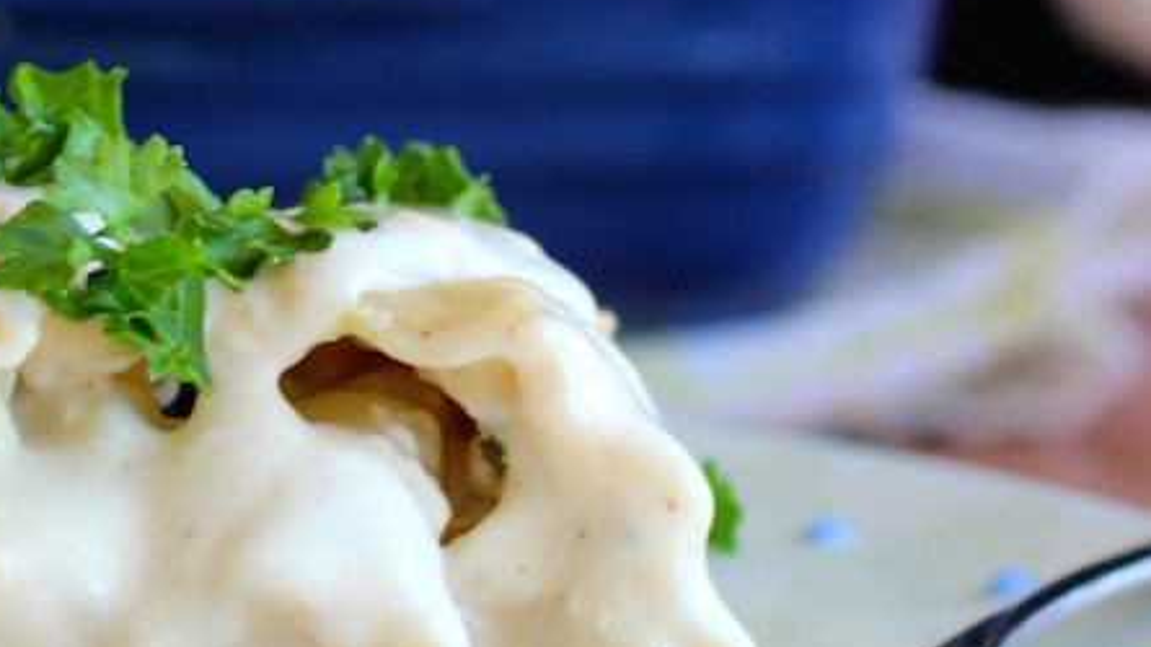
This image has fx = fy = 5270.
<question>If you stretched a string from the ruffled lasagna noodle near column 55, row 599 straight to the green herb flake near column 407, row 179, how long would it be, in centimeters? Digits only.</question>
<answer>5.9</answer>
